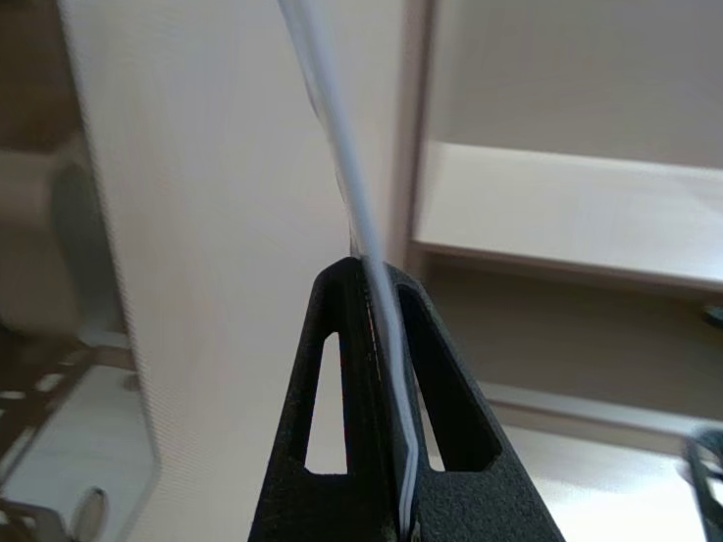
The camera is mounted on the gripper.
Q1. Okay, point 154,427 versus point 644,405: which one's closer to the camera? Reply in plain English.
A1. Point 154,427 and point 644,405 differ in depth, and the closer of them is point 154,427.

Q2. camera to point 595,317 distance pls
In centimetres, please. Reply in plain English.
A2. As far as I can tell, point 595,317 is 160.7 cm from the camera.

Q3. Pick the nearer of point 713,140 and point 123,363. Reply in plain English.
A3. Checking point 713,140 against point 123,363, the one with less depth is point 123,363.

